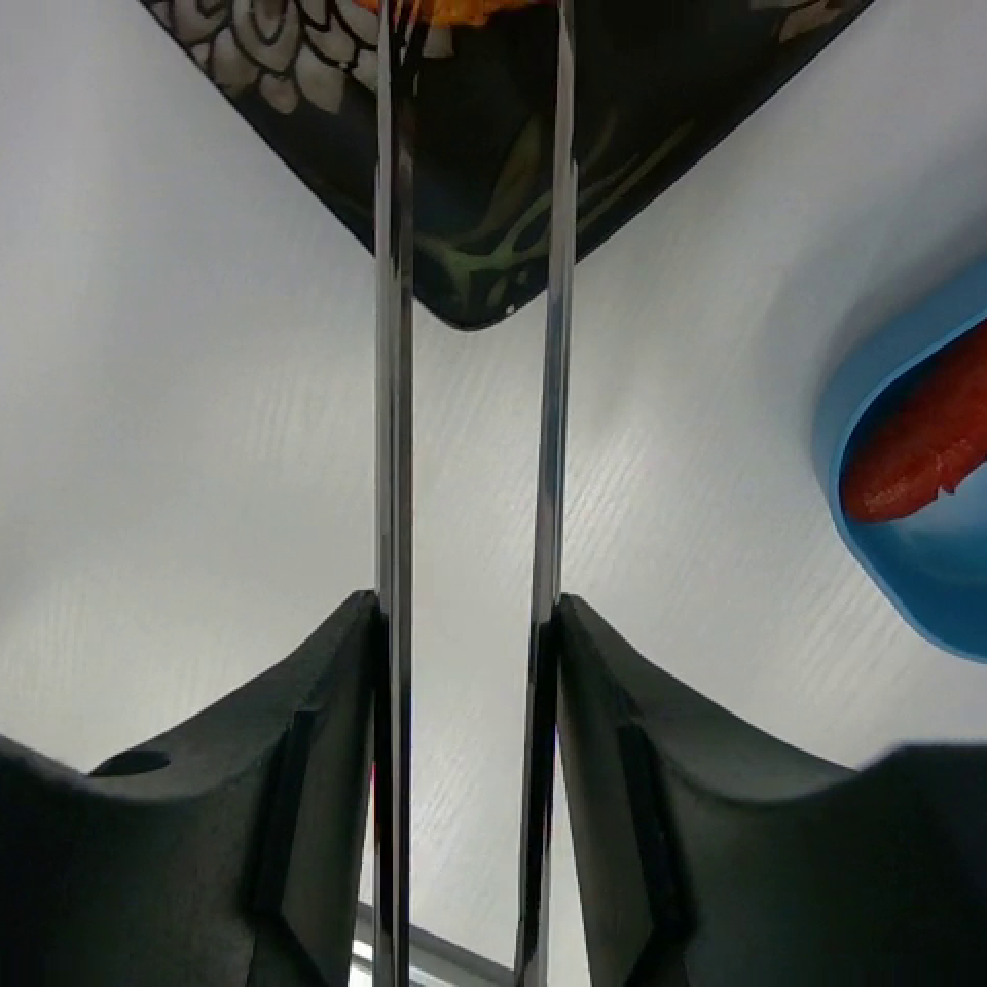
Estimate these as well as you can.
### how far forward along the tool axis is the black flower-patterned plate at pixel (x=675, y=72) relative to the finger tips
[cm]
about 13.4 cm

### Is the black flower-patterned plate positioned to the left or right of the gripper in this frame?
right

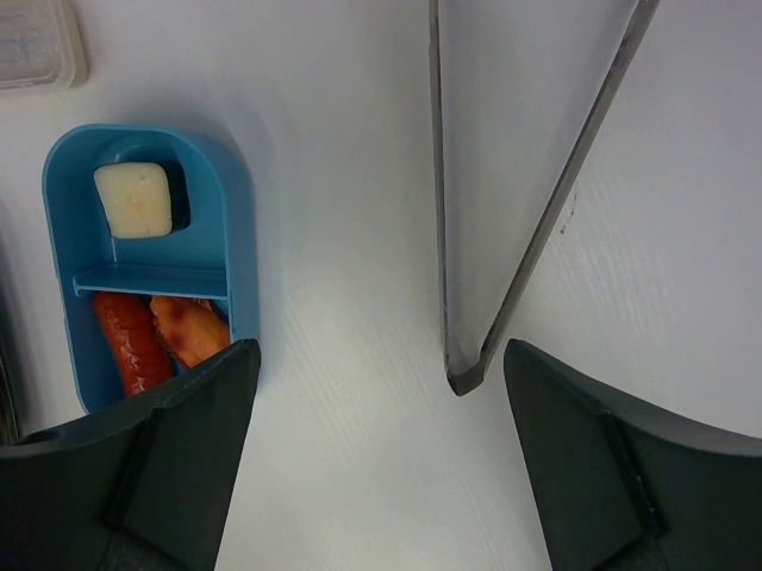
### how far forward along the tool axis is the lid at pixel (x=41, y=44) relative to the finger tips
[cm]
about 18.4 cm

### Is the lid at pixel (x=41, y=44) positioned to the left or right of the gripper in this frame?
left

